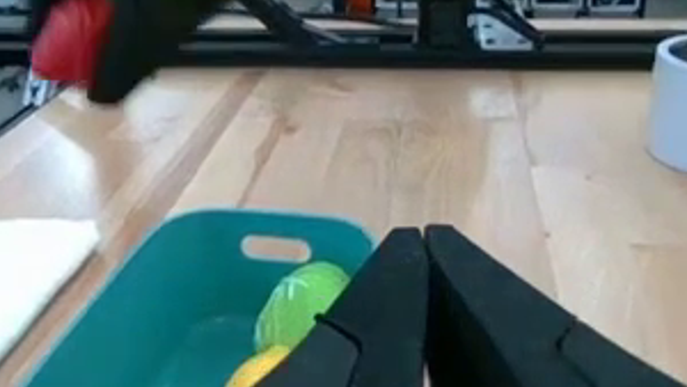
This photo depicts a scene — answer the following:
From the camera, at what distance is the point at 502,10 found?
0.748 metres

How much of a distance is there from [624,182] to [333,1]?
2296 millimetres

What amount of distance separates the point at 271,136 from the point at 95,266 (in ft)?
0.674

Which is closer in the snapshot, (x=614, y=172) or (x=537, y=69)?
(x=614, y=172)

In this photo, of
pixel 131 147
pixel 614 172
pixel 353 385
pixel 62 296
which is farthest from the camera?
pixel 131 147

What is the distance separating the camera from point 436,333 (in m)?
0.088

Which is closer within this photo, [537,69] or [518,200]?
[518,200]

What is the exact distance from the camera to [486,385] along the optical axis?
0.238 feet

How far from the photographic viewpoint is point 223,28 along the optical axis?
2.671 feet

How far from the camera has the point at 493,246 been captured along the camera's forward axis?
1.451 feet

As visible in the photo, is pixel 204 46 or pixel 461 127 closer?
pixel 461 127

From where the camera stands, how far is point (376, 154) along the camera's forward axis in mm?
563

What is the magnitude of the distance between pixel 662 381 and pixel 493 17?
726mm

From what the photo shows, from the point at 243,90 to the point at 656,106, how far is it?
36.5 centimetres

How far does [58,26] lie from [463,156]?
0.373 meters

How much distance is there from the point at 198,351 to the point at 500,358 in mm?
309

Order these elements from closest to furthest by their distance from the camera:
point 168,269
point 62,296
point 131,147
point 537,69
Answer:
point 168,269 < point 62,296 < point 131,147 < point 537,69

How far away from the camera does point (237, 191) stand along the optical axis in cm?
52.0

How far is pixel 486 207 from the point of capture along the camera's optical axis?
48.4 cm

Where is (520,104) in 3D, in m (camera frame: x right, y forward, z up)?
(0.155, 0.641, 0.078)

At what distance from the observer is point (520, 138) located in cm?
57.7

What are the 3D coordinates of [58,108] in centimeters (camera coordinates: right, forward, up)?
(-26.2, 67.8, 7.9)

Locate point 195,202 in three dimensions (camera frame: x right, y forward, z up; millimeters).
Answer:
(-101, 508, -5)
